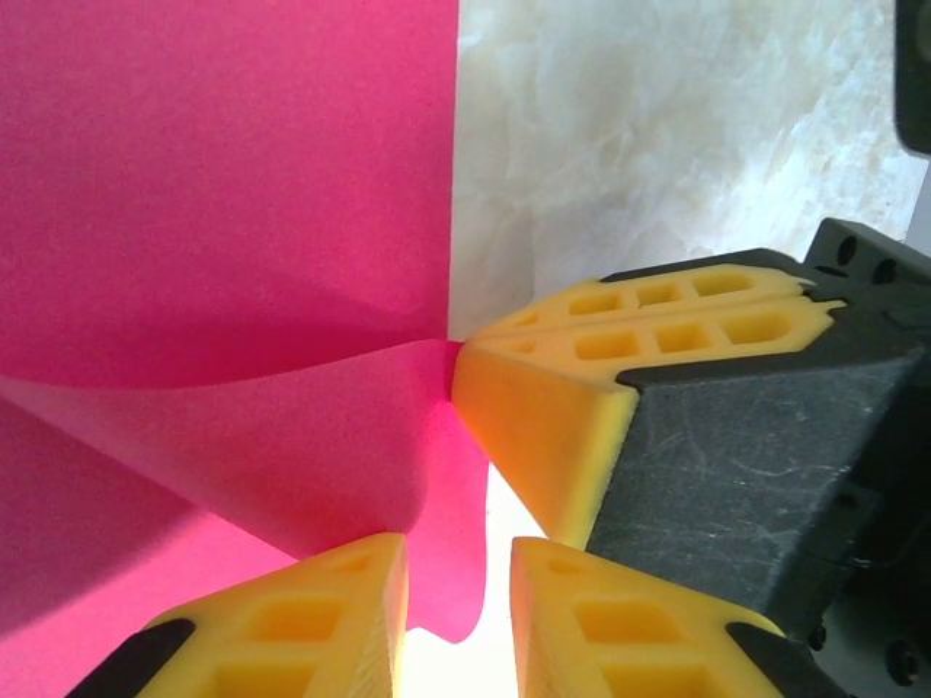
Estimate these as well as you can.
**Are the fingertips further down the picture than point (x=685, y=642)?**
no

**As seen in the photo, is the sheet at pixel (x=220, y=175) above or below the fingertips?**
above

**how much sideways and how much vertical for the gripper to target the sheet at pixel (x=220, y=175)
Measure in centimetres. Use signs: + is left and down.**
3.5, -5.9

